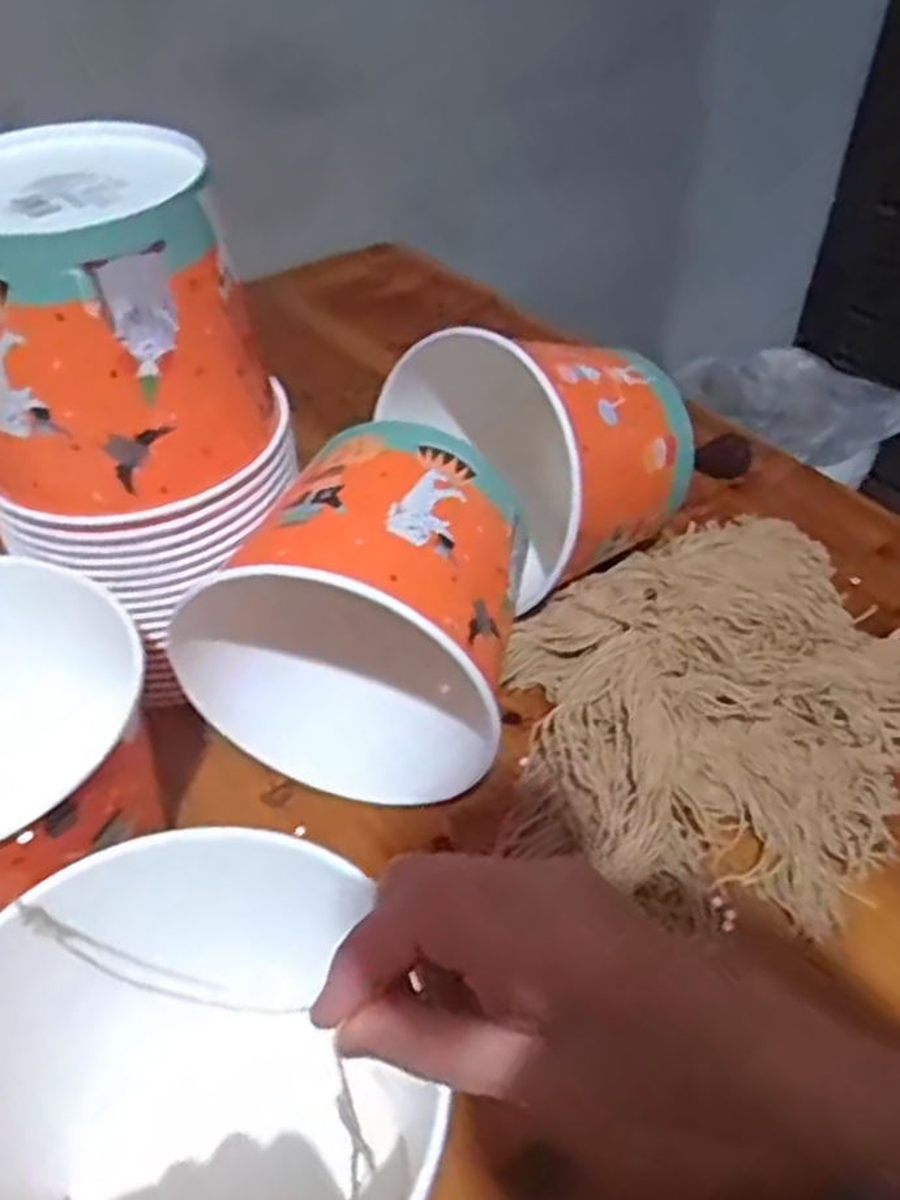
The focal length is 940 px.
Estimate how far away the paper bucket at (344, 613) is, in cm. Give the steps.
Opposite edges: (373, 421), (373, 806)
Physical span ≈ 19.9 cm
Span in pixels = 806 − 421 = 385 px
Depth = focal length × physical span / span in pixels = 940 × 19.9 / 385 = 48.6 cm
